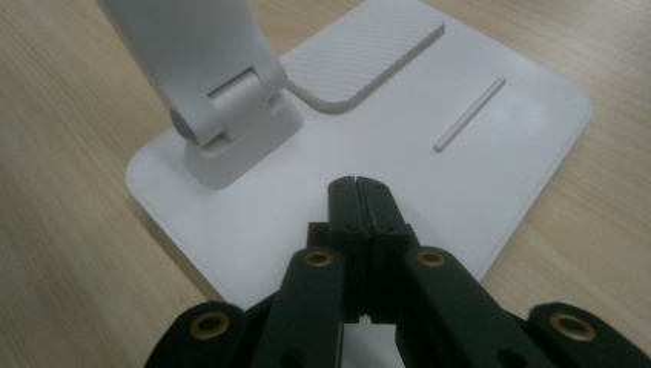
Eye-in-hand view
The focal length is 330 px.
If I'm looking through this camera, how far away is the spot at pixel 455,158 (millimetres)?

Roughly 131 millimetres.

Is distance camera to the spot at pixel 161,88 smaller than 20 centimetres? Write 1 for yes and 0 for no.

1

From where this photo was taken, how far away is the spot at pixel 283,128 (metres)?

Roughly 0.128 metres.

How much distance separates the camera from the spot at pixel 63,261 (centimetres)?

Roughly 12.3 centimetres.

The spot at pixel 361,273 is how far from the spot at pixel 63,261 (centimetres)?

Roughly 11.6 centimetres.

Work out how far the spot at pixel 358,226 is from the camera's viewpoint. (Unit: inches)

Roughly 3.1 inches.

